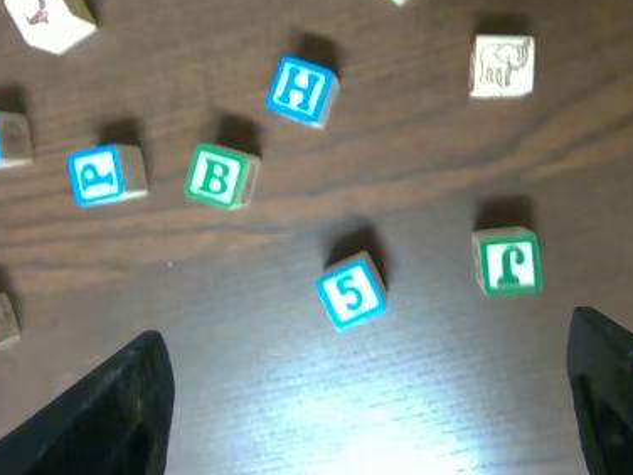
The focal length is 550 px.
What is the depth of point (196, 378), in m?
0.331
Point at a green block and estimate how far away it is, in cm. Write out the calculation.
Pixel: (505, 246)
Opposite edges: (505, 230), (511, 295)
Apparent size = √((511 - 505)² + (295 - 230)²) = 65 px
True size ≈ 3.4 cm
Distance from the camera = focal length × true size / apparent size = 550 × 3.4 / 65 = 28.8 cm
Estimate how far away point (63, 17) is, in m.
0.307
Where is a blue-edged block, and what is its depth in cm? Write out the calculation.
Pixel: (303, 86)
Opposite edges: (272, 81), (332, 102)
Apparent size = √((332 - 272)² + (102 - 81)²) = 64 px
True size ≈ 3.5 cm
Distance from the camera = focal length × true size / apparent size = 550 × 3.5 / 64 = 30.1 cm
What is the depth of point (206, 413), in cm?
33.1
